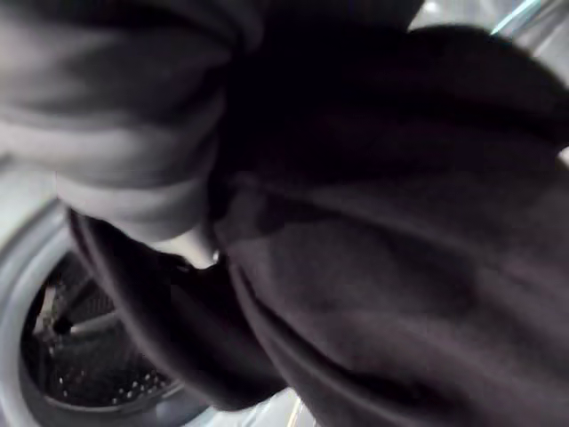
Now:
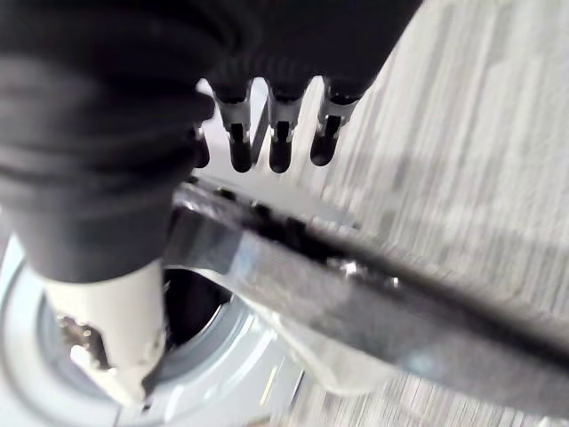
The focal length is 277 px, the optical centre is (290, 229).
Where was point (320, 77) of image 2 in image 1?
moved
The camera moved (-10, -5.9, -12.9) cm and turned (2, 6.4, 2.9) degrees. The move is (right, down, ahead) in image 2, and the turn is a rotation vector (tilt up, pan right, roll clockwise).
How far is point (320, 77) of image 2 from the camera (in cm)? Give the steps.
Match in image 1: it moved, so can't triangulate
Estimated depth ≈ 8.0 cm
